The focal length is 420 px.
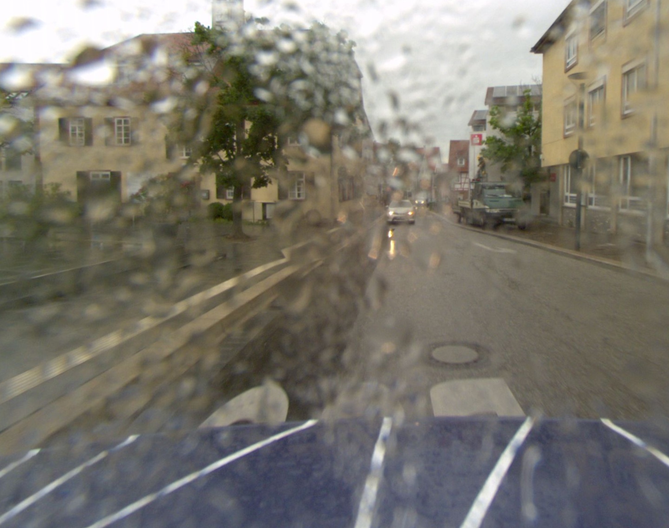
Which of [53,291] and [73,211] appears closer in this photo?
[53,291]

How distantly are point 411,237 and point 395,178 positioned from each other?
5382 cm

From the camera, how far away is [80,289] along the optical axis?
771cm

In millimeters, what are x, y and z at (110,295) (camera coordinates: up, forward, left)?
(-464, 7630, 3627)

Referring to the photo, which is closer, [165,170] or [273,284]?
[273,284]

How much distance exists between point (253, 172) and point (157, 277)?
19.7 feet

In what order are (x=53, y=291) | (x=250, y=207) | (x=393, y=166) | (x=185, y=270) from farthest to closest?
(x=393, y=166) → (x=250, y=207) → (x=185, y=270) → (x=53, y=291)

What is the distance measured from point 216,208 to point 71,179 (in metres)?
9.16

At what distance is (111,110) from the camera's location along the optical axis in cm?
2429

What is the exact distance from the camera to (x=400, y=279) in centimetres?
882

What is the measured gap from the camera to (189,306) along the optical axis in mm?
6698

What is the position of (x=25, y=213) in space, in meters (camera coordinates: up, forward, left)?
(1.42, 12.18, 8.02)

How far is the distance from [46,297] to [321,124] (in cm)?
853

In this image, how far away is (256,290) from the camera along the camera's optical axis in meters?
7.55

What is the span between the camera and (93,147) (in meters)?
24.9

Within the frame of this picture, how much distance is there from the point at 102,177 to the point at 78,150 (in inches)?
79.5

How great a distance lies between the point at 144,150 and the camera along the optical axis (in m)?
24.4

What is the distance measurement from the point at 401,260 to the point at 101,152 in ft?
68.2

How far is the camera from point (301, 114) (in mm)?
11792

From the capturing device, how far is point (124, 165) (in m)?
24.7

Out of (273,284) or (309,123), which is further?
(309,123)

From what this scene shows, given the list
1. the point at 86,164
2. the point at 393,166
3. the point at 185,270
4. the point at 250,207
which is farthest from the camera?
the point at 393,166

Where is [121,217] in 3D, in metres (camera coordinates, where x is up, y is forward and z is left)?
(2.73, 24.75, 11.53)
